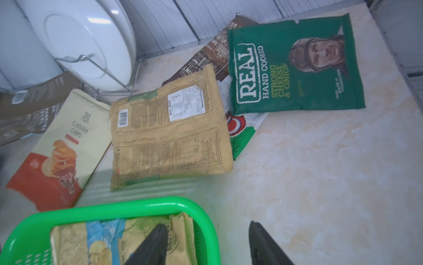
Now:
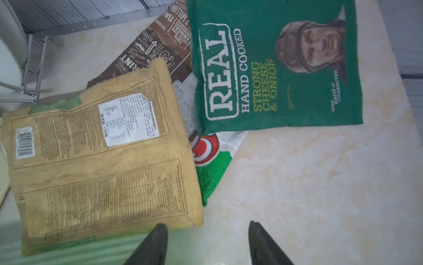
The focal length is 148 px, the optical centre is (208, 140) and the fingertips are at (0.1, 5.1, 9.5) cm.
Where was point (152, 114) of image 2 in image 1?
[201, 98]
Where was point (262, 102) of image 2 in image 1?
[278, 90]
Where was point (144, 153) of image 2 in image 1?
[194, 124]
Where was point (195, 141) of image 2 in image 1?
[228, 120]
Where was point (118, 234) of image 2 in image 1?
[174, 174]
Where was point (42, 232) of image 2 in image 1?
[127, 171]
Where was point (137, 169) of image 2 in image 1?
[188, 136]
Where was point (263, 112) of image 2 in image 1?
[279, 98]
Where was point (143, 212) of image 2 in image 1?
[190, 162]
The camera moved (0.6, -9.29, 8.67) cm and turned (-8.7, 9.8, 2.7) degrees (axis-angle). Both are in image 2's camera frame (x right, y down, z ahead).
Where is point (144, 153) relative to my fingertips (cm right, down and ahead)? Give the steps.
In image 1: (194, 124)
Lens distortion: small
Without the rotation = (194, 124) rotated by (8.7, -9.8, -2.7) degrees = (166, 101)
Shift in y = 101 - 153 = -52 px
Pixels from centre = 101 - 140 = -39 px
Depth = (focal length × move down - pixels from centre × move ahead) / shift = (148 × (-9.29) - (-39) × 8.67) / (-52) = (-1374.92 - (-338.13)) / (-52) = -1036.79 / (-52) = 19.9 cm
Right of the camera ≈ -8.6 cm
Down from the camera ≈ 1.5 cm
From the fingertips = (right, down, depth) - fingertips = (-8.6, 1.5, 19.9) - (0.1, 5.1, 9.5) = (-8.7, -3.6, 10.4) cm
Between the fingers? no
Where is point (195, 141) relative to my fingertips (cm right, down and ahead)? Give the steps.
In image 1: (228, 120)
Lens distortion: small
Without the rotation = (228, 120) rotated by (8.7, -9.8, -2.7) degrees = (201, 96)
Shift in y = 96 - 141 = -45 px
Pixels from centre = 96 - 140 = -44 px
Depth = (focal length × move down - pixels from centre × move ahead) / shift = (148 × (-9.29) - (-44) × 8.67) / (-45) = (-1374.92 - (-381.48)) / (-45) = -993.44 / (-45) = 22.1 cm
Right of the camera = (x - centre x) × depth / focal length = (195 - 208) × 22.1 / 148 = -1.9 cm
Down from the camera = (y - centre y) × depth / focal length = (141 - 140) × 22.1 / 148 = 0.1 cm
From the fingertips = (right, down, depth) - fingertips = (-1.9, 0.1, 22.1) - (0.1, 5.1, 9.5) = (-2.0, -5.0, 12.6) cm
Between the fingers? no
